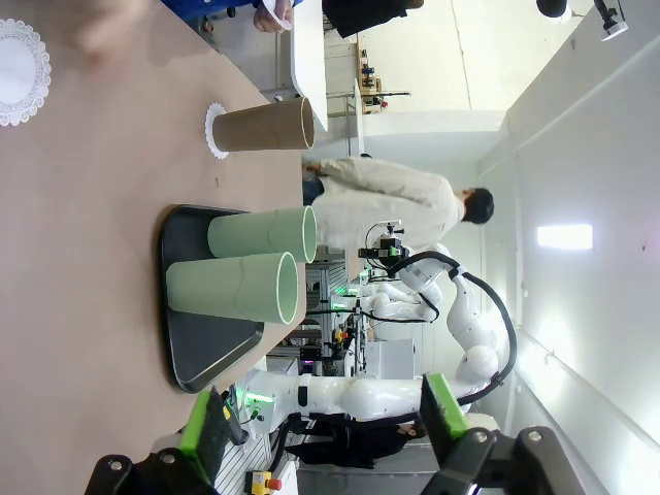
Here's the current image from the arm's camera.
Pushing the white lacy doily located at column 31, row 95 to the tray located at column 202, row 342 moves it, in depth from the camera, farther
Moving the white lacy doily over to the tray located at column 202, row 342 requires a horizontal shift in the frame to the right.
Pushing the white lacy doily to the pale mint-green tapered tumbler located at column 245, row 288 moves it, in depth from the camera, farther
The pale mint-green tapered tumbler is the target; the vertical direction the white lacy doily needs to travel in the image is down.
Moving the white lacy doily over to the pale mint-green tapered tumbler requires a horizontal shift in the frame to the right.
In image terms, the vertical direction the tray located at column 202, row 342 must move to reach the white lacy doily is up.
